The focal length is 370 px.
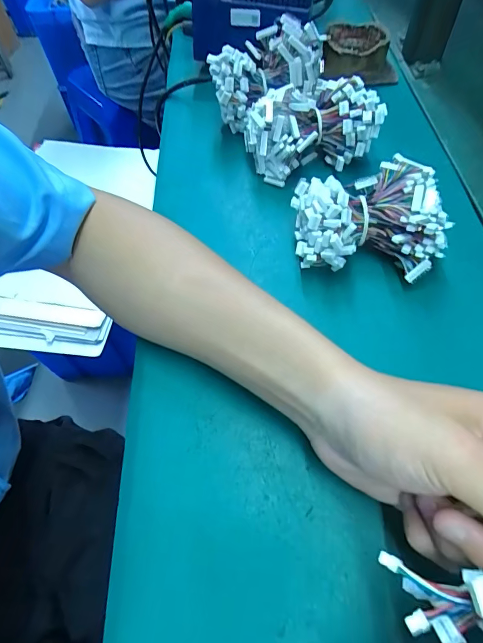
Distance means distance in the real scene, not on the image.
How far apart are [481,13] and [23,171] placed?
0.543m

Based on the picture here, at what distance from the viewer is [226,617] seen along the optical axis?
20.1 cm

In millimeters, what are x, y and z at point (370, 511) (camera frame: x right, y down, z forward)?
(77, 114, 222)

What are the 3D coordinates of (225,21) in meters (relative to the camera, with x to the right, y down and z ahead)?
(-0.021, -0.397, 0.488)

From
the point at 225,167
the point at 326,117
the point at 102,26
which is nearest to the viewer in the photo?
the point at 326,117

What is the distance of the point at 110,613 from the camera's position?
0.204 m

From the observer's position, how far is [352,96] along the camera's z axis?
340mm

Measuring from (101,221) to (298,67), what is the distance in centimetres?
26.3

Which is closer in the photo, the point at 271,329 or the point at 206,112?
the point at 271,329

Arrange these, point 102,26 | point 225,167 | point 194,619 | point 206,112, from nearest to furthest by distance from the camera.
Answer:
point 194,619 → point 225,167 → point 206,112 → point 102,26

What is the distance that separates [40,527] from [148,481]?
0.149 metres

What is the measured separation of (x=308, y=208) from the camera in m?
0.290

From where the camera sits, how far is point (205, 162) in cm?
43.0

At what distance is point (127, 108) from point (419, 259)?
3.292 ft

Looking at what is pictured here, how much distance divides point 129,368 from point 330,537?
2.834ft

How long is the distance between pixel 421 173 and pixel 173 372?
9.81 inches

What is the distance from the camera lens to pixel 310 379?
201 mm

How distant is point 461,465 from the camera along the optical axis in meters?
0.144

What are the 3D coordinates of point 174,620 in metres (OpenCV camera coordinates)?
(-0.037, 0.163, 0.201)

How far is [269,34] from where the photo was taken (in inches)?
14.63

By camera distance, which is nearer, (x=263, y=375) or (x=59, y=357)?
(x=263, y=375)

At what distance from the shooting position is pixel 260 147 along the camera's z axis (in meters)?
0.359
